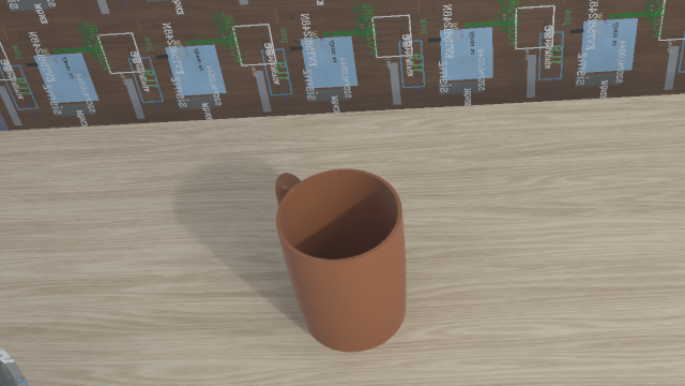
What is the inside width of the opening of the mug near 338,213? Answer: about 7.1 centimetres
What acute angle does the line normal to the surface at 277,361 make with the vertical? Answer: about 0°
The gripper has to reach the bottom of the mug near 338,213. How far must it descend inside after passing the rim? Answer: about 8.9 centimetres
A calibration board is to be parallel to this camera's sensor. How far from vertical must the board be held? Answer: about 45°
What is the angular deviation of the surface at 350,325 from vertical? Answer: about 3°
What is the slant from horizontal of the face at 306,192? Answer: about 90°
